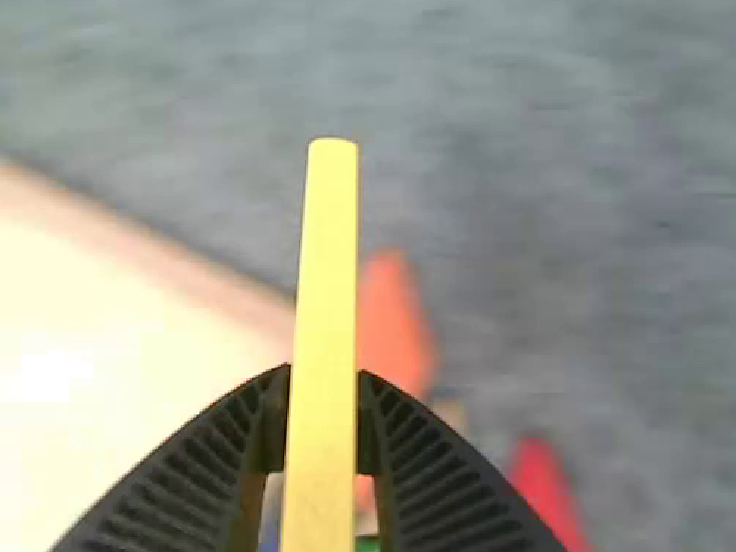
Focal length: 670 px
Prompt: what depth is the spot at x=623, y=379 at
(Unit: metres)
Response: 0.210 metres

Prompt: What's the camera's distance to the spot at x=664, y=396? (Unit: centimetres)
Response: 21.2 centimetres

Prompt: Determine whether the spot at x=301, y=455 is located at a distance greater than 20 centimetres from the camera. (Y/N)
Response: N

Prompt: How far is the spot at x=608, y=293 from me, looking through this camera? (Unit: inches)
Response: 8.3 inches

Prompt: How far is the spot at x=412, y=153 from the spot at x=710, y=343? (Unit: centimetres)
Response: 11.0 centimetres

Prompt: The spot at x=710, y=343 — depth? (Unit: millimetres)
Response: 213 millimetres

